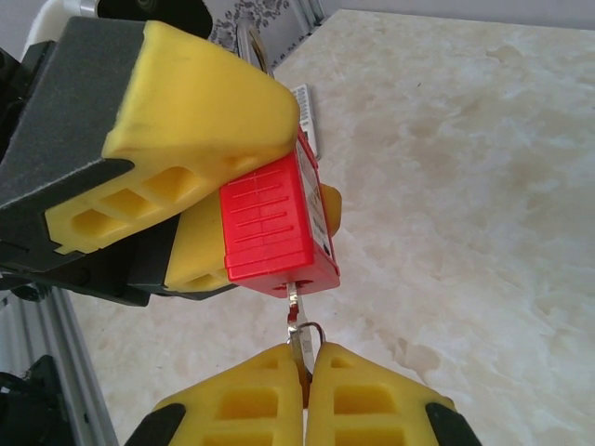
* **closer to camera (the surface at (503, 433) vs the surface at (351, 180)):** surface at (503, 433)
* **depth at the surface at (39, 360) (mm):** 502
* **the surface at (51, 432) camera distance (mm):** 424
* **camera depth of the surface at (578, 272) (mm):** 295
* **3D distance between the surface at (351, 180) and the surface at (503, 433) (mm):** 293
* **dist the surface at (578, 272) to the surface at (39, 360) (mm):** 640
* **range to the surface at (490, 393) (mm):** 276
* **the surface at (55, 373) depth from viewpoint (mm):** 486
